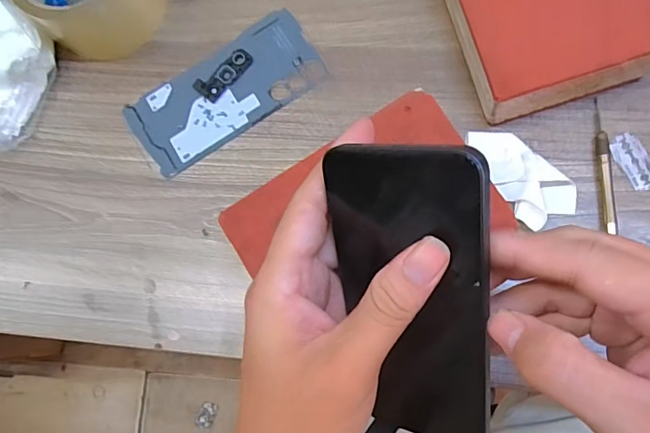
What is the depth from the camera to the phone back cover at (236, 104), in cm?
35.2
